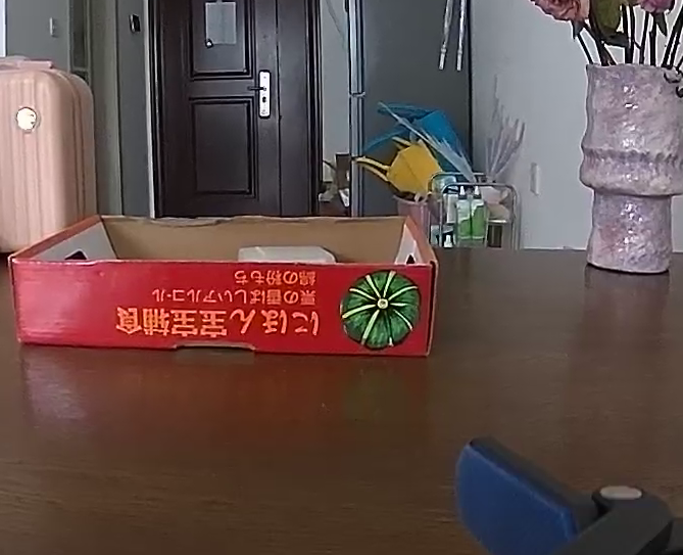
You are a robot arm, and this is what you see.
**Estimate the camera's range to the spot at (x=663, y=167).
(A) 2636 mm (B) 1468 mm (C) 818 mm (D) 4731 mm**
C

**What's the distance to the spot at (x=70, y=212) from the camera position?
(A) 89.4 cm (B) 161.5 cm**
A

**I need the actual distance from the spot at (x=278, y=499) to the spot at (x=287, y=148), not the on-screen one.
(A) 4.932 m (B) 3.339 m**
A

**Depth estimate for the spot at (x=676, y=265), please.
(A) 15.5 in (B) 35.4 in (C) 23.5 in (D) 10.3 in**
B

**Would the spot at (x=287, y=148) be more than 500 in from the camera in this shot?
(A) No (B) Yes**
A

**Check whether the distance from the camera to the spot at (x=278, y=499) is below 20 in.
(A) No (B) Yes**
B

